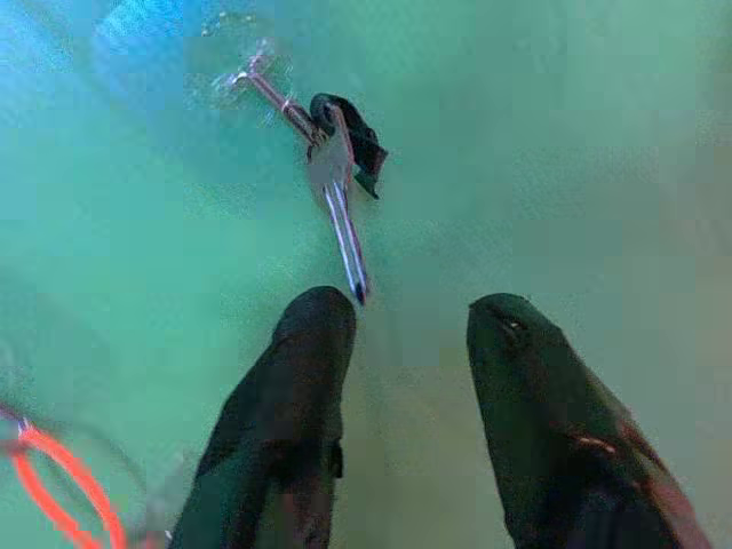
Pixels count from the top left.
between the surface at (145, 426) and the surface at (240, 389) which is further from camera the surface at (145, 426)
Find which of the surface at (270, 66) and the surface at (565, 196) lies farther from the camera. the surface at (565, 196)
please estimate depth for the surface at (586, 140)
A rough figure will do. 13 cm
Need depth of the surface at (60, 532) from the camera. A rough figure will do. 12 cm
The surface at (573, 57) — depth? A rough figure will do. 13 cm
